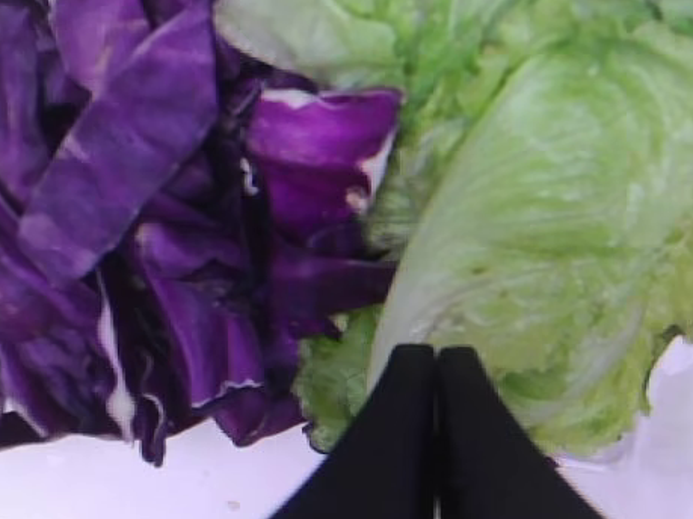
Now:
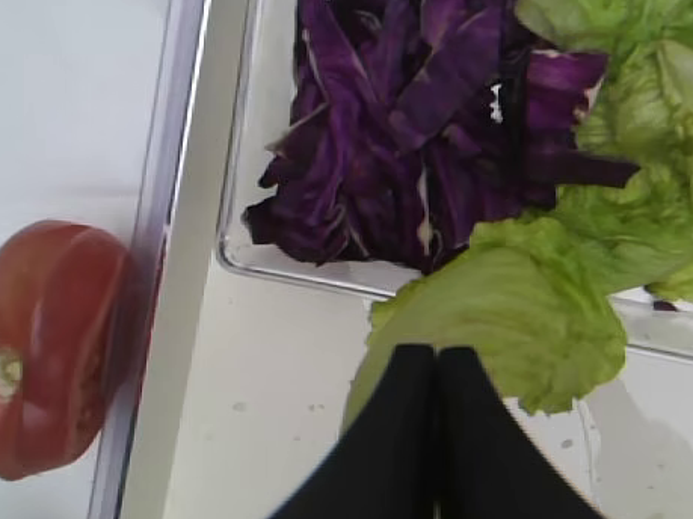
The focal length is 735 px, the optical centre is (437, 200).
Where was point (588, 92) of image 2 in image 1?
[367, 165]
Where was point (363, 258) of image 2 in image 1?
[39, 439]
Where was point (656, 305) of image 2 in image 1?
hidden
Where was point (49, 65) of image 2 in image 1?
out of view
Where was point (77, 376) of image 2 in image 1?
out of view
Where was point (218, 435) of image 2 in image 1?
out of view
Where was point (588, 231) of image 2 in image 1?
hidden
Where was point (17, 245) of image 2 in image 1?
out of view
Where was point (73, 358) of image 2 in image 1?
out of view
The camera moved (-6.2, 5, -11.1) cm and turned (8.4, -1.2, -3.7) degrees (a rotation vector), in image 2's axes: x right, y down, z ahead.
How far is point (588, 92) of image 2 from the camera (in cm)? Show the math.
Same point in image 1: (367, 165)
Lens distortion: small
With the camera's turn undone = (367, 165) rotated by (-8.4, 1.2, 3.7) degrees = (381, 269)
Disparity in x = 381 - 588 = -207 px
Pixels from centre = 381 - 437 = -56 px
Depth = (focal length * move right - pixels from centre * move ahead) / disparity = (735 * (-6.2) - (-56) * (-11.1)) / (-207) = (-4557 - 621.6) / (-207) = -5178.6 / (-207) = 25.0 cm
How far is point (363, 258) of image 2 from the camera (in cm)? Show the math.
Same point in image 1: (39, 439)
Lens distortion: small
With the camera's turn undone = (39, 439) rotated by (-8.4, 1.2, 3.7) degrees = (17, 534)
Disparity in x = 17 - 363 = -346 px
Pixels from centre = 17 - 437 = -420 px
Depth = (focal length * move right - pixels from centre * move ahead) / disparity = (735 * (-6.2) - (-420) * (-11.1)) / (-346) = (-4557 - 4662) / (-346) = -9219 / (-346) = 26.6 cm
